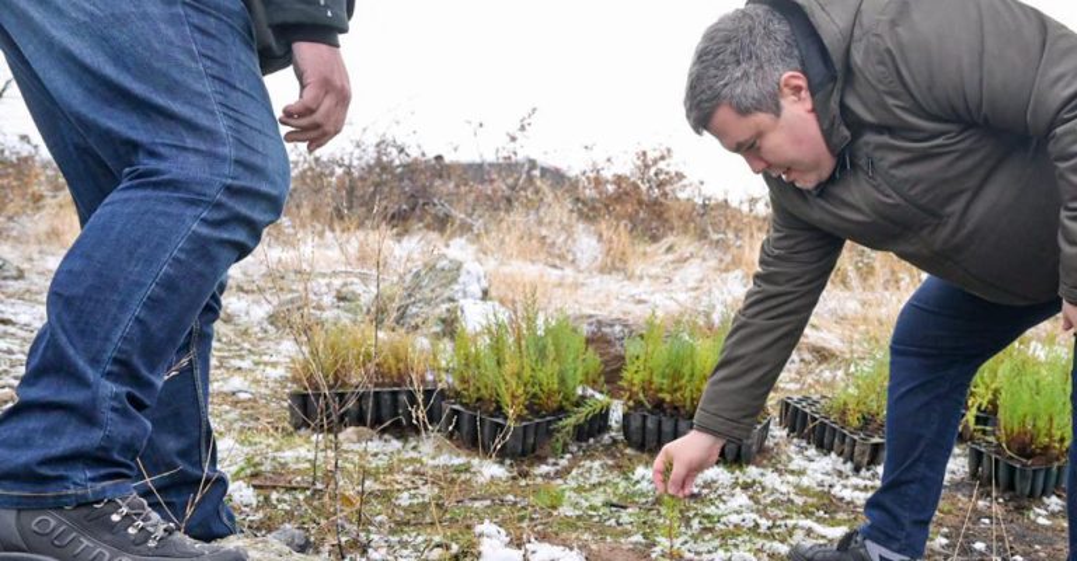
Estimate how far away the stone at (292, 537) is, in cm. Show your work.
Endpoints: (278, 528), (312, 549)
Real size ~ 10.1 cm
Apparent size = sqrt((312 - 278)**2 + (549 - 528)**2) = 40 px
Focal length ~ 840 px
Depth = focal length * real size / apparent size = 840 * 10.1 / 40 = 212.1 cm
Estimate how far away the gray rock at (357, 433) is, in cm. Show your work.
Endpoints: (337, 435), (376, 433)
Real size ~ 15.9 cm
Apparent size = sqrt((376 - 337)**2 + (435 - 433)**2) = 39 px
Depth = focal length * real size / apparent size = 840 * 15.9 / 39 = 342.5 cm
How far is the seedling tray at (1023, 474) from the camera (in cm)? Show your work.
Endpoints: (968, 460), (1064, 487)
Real size ~ 36.5 cm
Apparent size = sqrt((1064 - 968)**2 + (487 - 460)**2) = 100 px
Depth = focal length * real size / apparent size = 840 * 36.5 / 100 = 306.6 cm
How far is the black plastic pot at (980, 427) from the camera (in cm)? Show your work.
Endpoints: (959, 430), (997, 419)
Real size ~ 17.2 cm
Apparent size = sqrt((997 - 959)**2 + (430 - 419)**2) = 40 px
Depth = focal length * real size / apparent size = 840 * 17.2 / 40 = 361.2 cm
